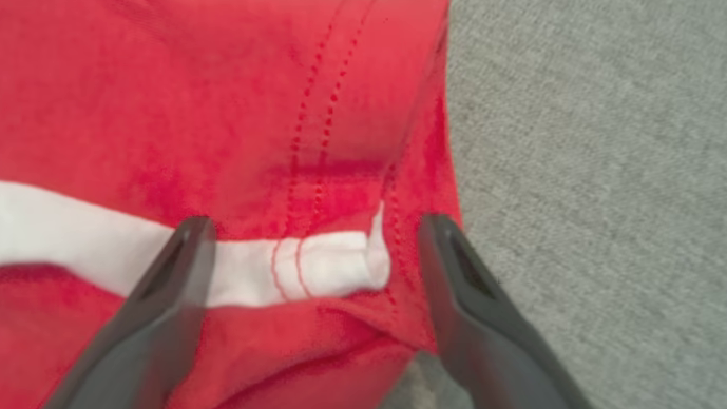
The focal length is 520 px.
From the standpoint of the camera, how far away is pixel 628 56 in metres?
0.139

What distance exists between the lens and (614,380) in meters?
0.110

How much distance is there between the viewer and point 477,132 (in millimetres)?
124

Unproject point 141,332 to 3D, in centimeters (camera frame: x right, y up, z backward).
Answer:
(-3.0, -1.7, -6.7)

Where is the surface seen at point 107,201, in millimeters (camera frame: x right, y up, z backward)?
(-47, 0, -89)

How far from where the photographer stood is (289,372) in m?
0.088

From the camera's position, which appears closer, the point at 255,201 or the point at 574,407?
the point at 574,407

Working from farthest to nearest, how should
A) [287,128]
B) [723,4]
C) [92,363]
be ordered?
[723,4] > [287,128] > [92,363]

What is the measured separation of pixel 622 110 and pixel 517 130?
28 mm

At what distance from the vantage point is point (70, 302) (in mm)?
87

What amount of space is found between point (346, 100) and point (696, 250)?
0.284 feet

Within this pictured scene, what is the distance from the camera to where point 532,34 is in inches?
5.37

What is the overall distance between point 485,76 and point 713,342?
7.4 centimetres

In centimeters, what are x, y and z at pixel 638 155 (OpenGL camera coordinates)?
(6.3, 1.2, -12.8)

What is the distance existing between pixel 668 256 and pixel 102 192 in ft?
0.386

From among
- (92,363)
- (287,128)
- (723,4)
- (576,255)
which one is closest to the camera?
(92,363)

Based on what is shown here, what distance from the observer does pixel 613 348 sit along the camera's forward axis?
0.112 meters

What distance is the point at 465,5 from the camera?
0.448 feet

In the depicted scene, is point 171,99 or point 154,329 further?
point 171,99

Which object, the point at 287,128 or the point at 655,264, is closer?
the point at 287,128

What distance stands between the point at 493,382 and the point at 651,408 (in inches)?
2.16

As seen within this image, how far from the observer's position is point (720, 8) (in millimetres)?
150

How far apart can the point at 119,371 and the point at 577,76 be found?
12.1 cm
